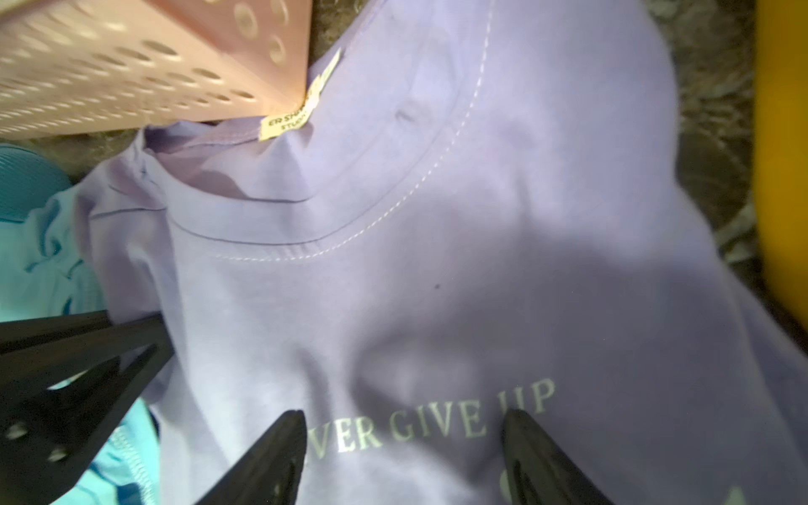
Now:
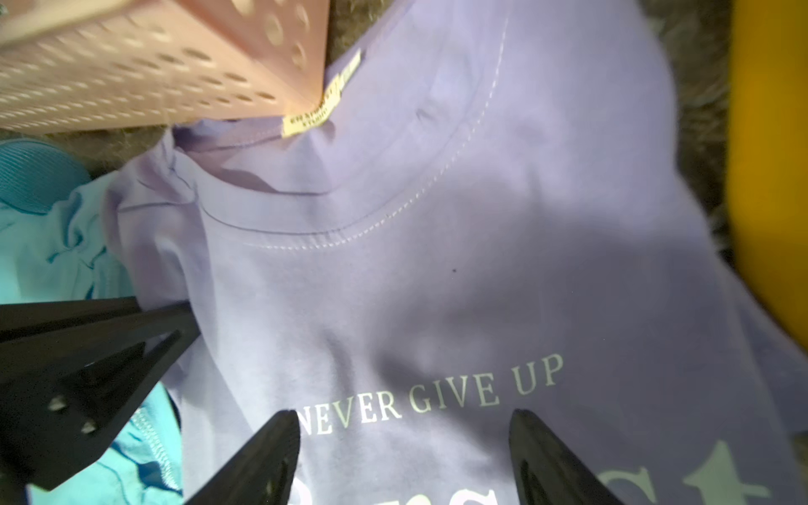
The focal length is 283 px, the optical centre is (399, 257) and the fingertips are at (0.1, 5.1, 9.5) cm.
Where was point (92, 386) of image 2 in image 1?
[64, 410]
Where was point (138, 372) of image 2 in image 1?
[113, 390]
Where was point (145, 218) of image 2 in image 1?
[118, 225]
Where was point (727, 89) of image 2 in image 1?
[751, 77]
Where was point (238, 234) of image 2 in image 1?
[207, 244]
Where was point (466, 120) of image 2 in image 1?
[449, 122]
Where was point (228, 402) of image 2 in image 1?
[202, 423]
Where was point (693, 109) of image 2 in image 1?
[712, 100]
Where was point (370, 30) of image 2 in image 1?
[353, 24]
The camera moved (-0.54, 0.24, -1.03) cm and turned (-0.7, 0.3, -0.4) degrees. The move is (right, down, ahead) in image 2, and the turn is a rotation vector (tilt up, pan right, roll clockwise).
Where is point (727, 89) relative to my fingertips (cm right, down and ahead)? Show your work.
In image 1: (751, 77)
Lens distortion: small
With the camera's turn undone = (751, 77) rotated by (0.7, -0.3, 0.4) degrees = (751, 76)
Shift in x = 751 − 727 = 24 px
Pixels from centre = 751 − 399 = 352 px
Depth = (focal length × move right − pixels from centre × move ahead) / shift = (283 × (-0.54) − 352 × (-1.03)) / 24 = (-152.82 − (-362.56)) / 24 = 209.74 / 24 = 8.7 cm
Right of the camera ≈ 10.1 cm
Down from the camera ≈ -4.9 cm
Offset = (right, down, depth) − fingertips = (10.1, -4.9, 8.7) − (0.1, 5.1, 9.5) = (10.0, -10.0, -0.8) cm
Between the fingers? no
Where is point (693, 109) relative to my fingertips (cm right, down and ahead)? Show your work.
In image 1: (712, 100)
Lens distortion: small
With the camera's turn undone = (712, 100) rotated by (0.7, -0.3, 0.4) degrees = (712, 99)
Shift in x = 712 − 693 = 19 px
Pixels from centre = 712 − 399 = 313 px
Depth = (focal length × move right − pixels from centre × move ahead) / shift = (283 × (-0.54) − 313 × (-1.03)) / 19 = (-152.82 − (-322.39)) / 19 = 169.57 / 19 = 8.9 cm
Right of the camera ≈ 9.3 cm
Down from the camera ≈ -4.4 cm
Offset = (right, down, depth) − fingertips = (9.3, -4.4, 8.9) − (0.1, 5.1, 9.5) = (9.2, -9.5, -0.6) cm
Between the fingers? no
